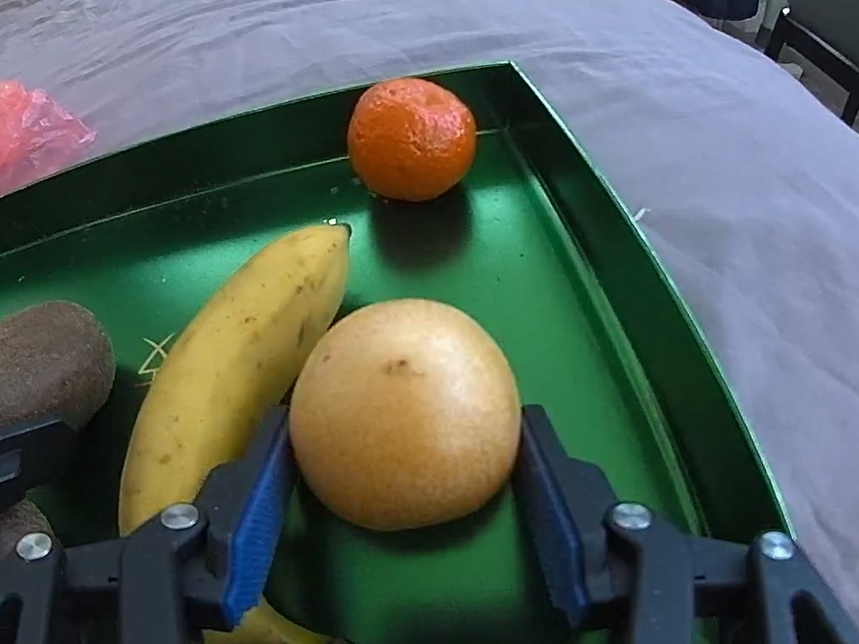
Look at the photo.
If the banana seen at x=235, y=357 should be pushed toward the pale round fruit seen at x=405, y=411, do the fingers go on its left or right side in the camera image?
left
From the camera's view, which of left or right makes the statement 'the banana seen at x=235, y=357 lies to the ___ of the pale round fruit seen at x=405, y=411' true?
left
